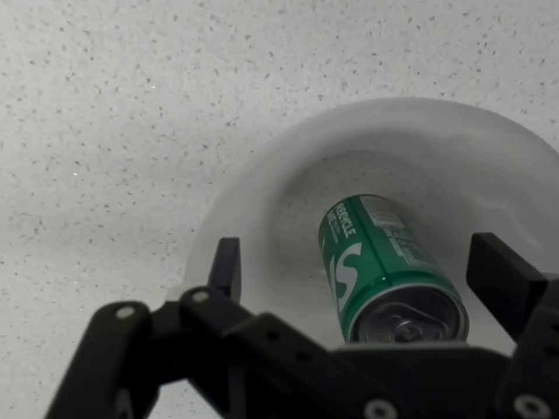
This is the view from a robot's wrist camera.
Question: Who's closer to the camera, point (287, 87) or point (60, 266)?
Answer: Point (287, 87).

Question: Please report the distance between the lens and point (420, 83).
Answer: Around 0.254 m.

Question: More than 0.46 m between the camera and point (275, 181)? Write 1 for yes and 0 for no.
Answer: 0

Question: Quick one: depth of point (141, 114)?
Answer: Around 0.254 m.

